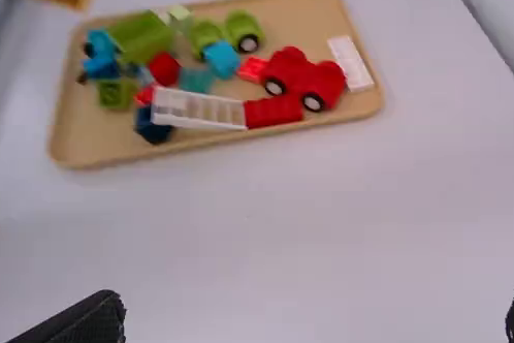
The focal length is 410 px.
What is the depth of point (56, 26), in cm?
58.5
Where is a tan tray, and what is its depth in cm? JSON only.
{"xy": [93, 136], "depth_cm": 45.5}
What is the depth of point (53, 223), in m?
0.395
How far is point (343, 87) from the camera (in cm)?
47.7
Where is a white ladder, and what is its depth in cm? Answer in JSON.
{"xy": [181, 108], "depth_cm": 44.0}
